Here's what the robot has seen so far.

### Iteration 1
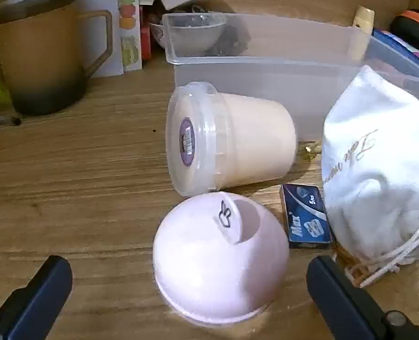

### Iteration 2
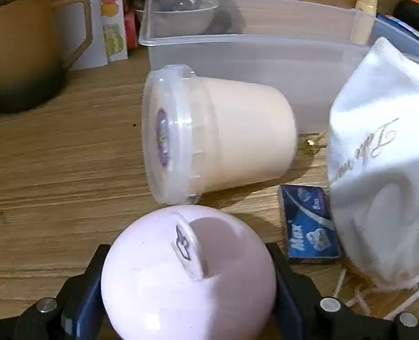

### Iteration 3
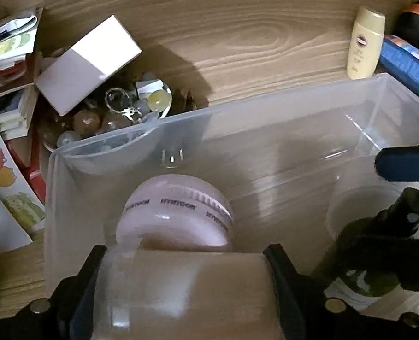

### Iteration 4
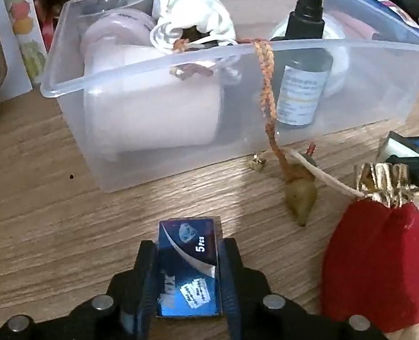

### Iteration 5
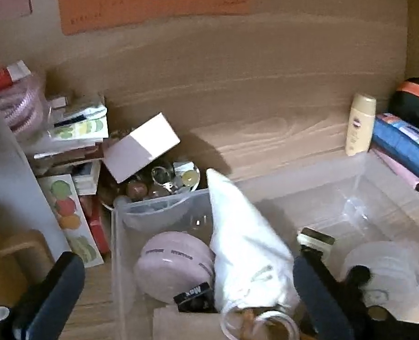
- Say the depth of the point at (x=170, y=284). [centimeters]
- The camera is 18.8 cm from the point at (x=170, y=284).
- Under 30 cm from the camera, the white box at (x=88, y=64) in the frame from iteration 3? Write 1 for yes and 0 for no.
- 1
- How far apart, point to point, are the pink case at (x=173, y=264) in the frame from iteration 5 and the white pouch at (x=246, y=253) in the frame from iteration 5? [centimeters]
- About 5.4 cm apart.
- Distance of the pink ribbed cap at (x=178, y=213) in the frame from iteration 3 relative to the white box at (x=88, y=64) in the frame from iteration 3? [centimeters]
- Around 11.8 cm, point to point.
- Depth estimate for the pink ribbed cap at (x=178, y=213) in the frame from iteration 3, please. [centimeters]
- Maybe 12.5 cm.
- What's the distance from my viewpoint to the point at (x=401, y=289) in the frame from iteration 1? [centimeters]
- The point at (x=401, y=289) in the frame from iteration 1 sits about 13.2 cm away.
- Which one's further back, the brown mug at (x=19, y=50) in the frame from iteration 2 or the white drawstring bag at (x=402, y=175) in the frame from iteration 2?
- The brown mug.
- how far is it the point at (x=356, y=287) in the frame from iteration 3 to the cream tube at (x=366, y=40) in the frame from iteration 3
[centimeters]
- Just about 30.3 cm.
